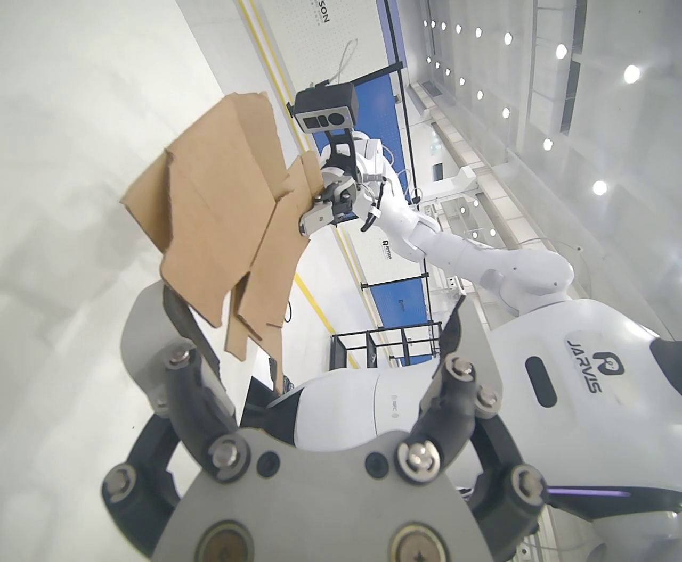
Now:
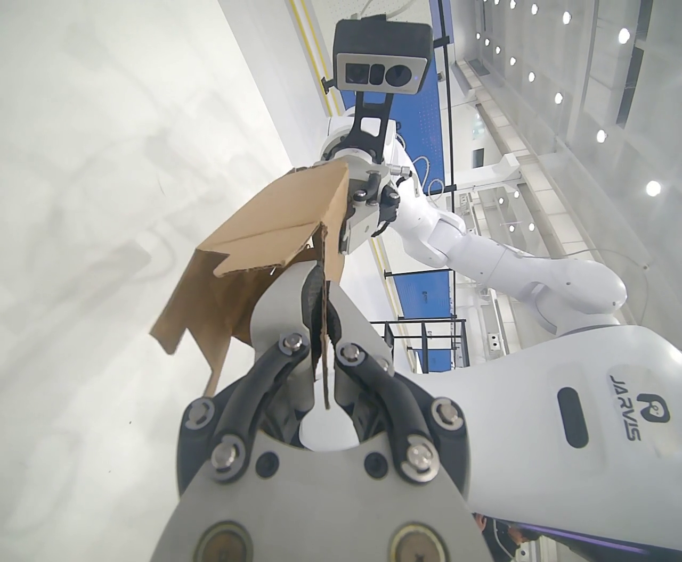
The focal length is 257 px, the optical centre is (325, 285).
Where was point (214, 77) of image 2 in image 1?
[194, 102]
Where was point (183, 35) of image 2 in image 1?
[164, 65]
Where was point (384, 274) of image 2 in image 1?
[361, 286]
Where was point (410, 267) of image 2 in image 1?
[386, 276]
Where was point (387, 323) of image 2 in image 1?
[367, 333]
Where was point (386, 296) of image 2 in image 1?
[364, 307]
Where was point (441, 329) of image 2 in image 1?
[420, 334]
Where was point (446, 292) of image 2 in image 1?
[421, 300]
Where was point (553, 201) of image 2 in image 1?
[509, 207]
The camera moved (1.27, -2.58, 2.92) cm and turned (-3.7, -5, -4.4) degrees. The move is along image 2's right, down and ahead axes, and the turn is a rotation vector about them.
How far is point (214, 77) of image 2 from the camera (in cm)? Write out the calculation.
Same point in image 1: (194, 102)
Lens distortion: too large to triangulate
Depth by eye ≈ 38.7 cm
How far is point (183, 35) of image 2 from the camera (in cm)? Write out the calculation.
Same point in image 1: (164, 65)
Lens distortion: too large to triangulate
Depth by eye ≈ 33.1 cm
